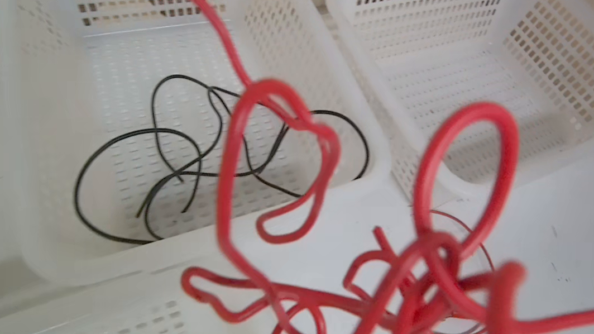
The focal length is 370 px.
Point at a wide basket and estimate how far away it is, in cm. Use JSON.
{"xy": [100, 28], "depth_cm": 42.6}
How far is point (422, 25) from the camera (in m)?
0.483
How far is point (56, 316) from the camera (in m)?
0.205
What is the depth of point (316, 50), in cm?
35.6
